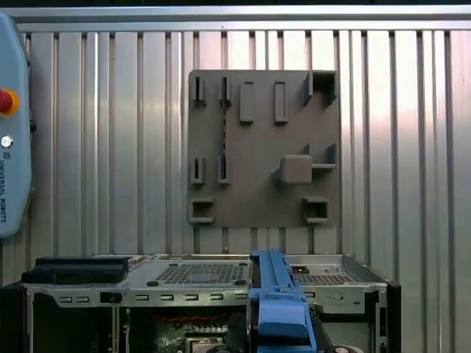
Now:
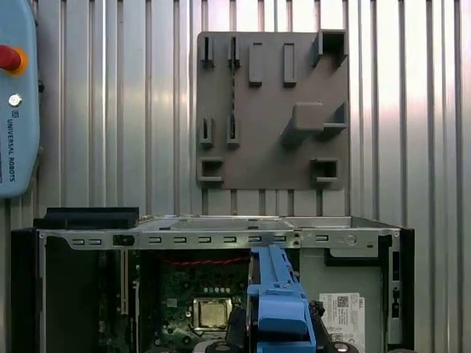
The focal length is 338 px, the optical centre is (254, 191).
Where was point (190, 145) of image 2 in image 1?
[181, 181]
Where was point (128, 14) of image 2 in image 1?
[120, 52]
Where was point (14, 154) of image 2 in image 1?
[5, 195]
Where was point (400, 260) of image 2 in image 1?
[387, 316]
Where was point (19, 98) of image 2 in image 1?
[10, 139]
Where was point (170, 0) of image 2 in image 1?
[162, 37]
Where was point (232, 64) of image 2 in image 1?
[223, 103]
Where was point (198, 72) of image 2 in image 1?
[189, 109]
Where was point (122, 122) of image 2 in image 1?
[114, 159]
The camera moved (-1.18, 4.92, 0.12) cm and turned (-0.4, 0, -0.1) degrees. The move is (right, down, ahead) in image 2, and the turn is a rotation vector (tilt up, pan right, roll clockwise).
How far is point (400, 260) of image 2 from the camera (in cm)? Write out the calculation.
In image 1: (387, 316)
Lens distortion: small
Corrected for the turn = (387, 316) rotated by (0.4, 0, 0.1) degrees = (386, 314)
Parallax in y = 314 - 260 = 54 px
Pixels from centre = 314 - 191 = 123 px
Depth = (focal length * move down - pixels from centre * move ahead) / parallax = (338 * 4.92 - 123 * 0.12) / 54 = (1662.96 - 14.76) / 54 = 1648.2 / 54 = 30.5 cm
